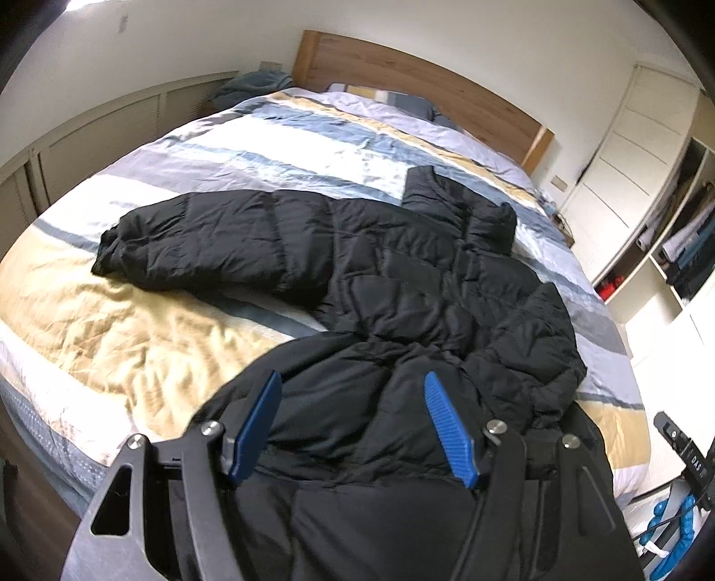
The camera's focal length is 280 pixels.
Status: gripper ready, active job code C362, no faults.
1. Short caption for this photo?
Black padded garment spread across a bed
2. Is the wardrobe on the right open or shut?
It is partly open, with clothes visible inside.
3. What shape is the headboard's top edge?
It is a long edge that looks gently curved in this view.
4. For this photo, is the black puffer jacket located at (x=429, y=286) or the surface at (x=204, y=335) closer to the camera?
surface at (x=204, y=335)
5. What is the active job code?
C362
